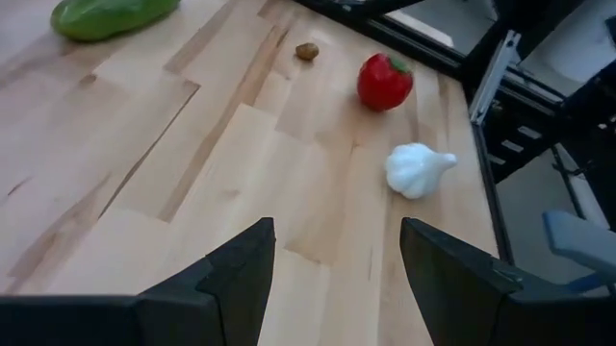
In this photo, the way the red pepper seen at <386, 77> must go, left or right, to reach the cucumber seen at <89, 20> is left.
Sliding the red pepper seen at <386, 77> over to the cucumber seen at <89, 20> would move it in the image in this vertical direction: up.
